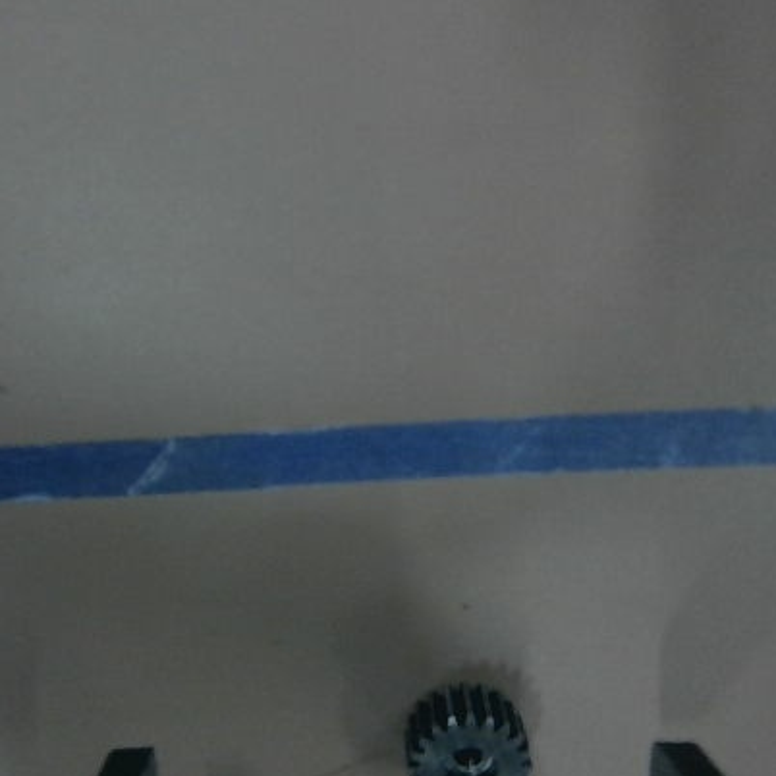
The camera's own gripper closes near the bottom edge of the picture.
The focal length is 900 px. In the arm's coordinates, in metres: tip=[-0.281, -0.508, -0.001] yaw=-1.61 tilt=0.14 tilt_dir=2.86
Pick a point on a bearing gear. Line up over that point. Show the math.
Bearing gear: at (468, 748)
Spot straight below the gripper: (398, 767)
Offset right in the image ≈ 0.013 m
Offset up in the image ≈ 0.005 m
Image right, in the arm's axes = (cos(yaw), sin(yaw)) = (cos(-1.61), sin(-1.61)) = (-0.039, -0.999)
Image up, in the arm's axes = (-sin(yaw), cos(yaw)) = (0.999, -0.039)
Move = offset right * image right + offset up * image up = 0.013 * (-0.039, -0.999) + 0.005 * (0.999, -0.039) = (0.004, -0.013) m
Target = tip + move = (-0.281, -0.508) + (0.004, -0.013) = (-0.277, -0.521) m
Length of the move = sqrt(0.004^2 + (-0.013)^2) = 0.014 m
Lined up already (within 0.02 m)? 0.014 < 0.02, so yes
